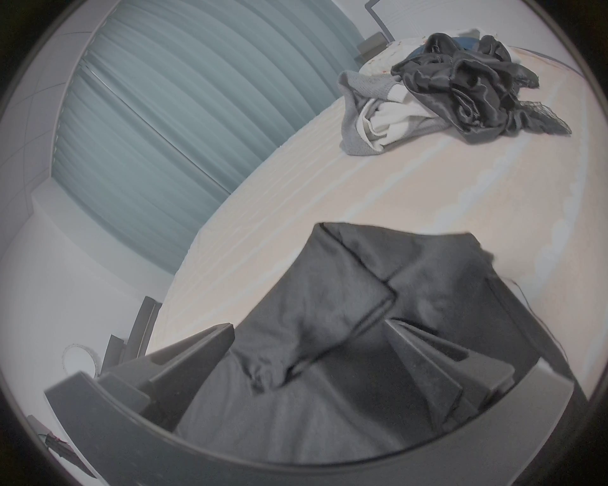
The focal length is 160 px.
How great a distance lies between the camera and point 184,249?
178.5 centimetres

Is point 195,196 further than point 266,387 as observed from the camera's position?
Yes

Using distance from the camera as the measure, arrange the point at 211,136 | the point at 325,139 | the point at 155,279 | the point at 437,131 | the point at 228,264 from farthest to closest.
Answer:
the point at 155,279, the point at 211,136, the point at 325,139, the point at 228,264, the point at 437,131

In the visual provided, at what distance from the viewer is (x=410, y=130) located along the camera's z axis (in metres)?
0.159

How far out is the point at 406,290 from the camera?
0.091 meters

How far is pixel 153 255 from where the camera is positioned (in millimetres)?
1732

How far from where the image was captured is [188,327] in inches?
12.46

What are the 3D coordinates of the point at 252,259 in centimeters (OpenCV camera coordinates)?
(-8.7, 2.8, 27.4)

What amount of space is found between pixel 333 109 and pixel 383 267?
34.64 inches

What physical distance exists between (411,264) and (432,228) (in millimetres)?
39

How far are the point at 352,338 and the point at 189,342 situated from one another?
0.095 m

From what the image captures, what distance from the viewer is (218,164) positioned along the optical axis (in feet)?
4.030

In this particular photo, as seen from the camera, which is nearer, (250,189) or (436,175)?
(436,175)

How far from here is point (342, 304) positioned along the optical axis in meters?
0.115

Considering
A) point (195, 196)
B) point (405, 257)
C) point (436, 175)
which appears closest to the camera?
point (405, 257)

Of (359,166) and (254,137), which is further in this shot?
(254,137)

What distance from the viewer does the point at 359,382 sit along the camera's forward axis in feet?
0.250

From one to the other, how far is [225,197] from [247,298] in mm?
1465

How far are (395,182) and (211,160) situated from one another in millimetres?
1511

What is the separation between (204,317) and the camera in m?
0.284

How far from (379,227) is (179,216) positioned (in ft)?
6.440

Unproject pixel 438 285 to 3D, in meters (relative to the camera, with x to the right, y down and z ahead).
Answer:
(0.079, 0.025, 0.078)

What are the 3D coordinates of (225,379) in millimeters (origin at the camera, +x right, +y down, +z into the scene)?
(-87, 152, 139)
